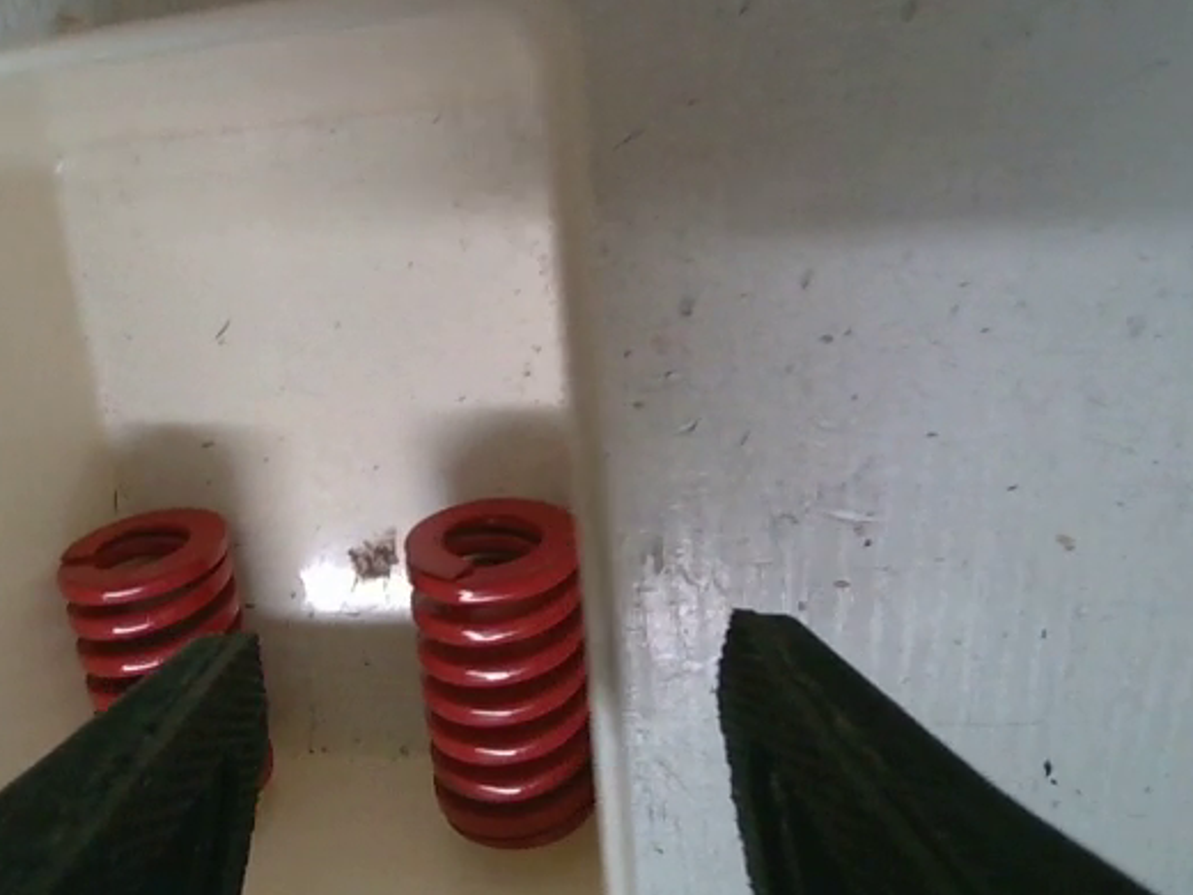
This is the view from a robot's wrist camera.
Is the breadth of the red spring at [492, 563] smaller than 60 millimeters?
yes
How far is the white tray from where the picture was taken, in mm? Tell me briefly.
The white tray appears at a camera distance of 160 millimeters.
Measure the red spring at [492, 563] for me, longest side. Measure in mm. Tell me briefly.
Along its longest axis, the red spring at [492, 563] measures 57 millimeters.
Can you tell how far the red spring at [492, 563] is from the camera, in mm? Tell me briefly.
From the viewpoint of this photo, the red spring at [492, 563] is 149 millimeters away.
